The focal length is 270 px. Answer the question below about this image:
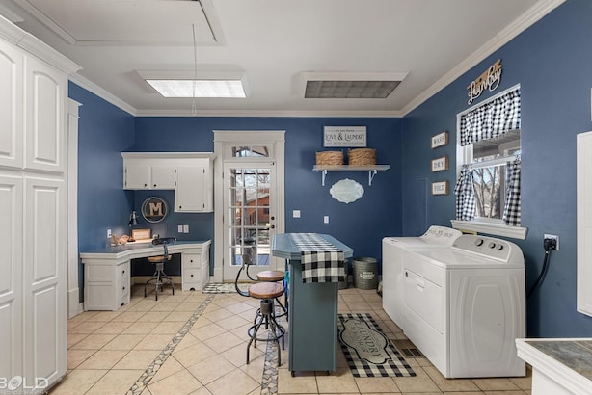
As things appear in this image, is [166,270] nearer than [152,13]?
No

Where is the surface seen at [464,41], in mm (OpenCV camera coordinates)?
(1496, -1386, 2420)

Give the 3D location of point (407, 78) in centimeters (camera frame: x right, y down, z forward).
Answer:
(129, -139, 316)

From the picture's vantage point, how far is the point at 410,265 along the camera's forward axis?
249cm

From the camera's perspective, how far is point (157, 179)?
3965mm

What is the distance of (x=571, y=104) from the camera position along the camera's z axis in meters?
1.77

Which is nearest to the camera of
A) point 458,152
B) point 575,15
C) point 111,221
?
point 575,15

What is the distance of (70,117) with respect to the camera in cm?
295

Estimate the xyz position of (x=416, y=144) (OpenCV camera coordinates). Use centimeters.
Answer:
(173, -77, 393)

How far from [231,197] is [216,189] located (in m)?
0.27

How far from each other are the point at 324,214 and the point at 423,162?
1.62 m

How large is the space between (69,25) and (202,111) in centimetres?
212

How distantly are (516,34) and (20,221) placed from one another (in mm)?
3756

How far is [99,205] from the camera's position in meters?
3.46

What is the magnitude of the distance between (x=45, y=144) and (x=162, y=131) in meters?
2.62

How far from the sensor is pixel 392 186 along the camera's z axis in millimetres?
4390

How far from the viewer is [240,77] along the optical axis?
9.56ft

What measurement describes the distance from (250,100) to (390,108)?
2.16 m

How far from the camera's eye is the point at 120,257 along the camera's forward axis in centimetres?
325

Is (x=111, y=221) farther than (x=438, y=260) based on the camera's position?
Yes

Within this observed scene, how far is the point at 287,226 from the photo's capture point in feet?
14.2

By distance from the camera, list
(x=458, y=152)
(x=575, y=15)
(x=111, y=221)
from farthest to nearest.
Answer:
(x=111, y=221), (x=458, y=152), (x=575, y=15)

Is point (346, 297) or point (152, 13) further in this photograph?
point (346, 297)
